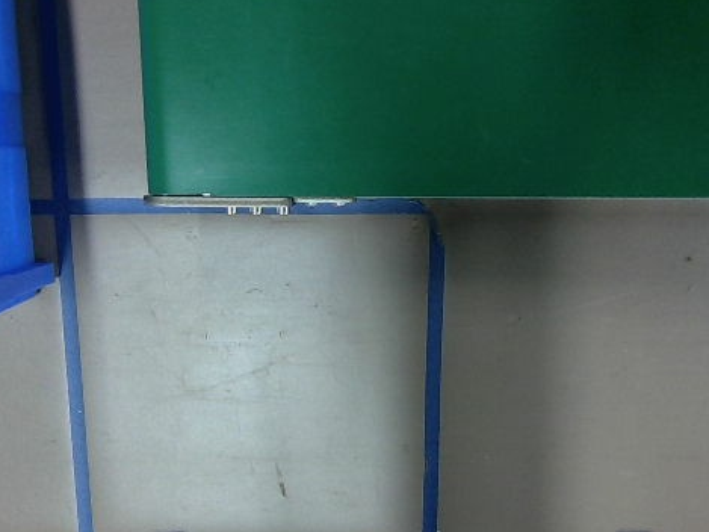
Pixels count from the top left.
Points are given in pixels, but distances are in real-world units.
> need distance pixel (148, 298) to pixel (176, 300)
about 0.7 inches
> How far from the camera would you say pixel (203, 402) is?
about 18.4 inches
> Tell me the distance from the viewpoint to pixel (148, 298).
about 18.0 inches
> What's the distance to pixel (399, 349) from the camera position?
about 18.1 inches
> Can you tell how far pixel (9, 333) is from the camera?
about 18.2 inches
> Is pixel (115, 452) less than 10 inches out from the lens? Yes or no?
no
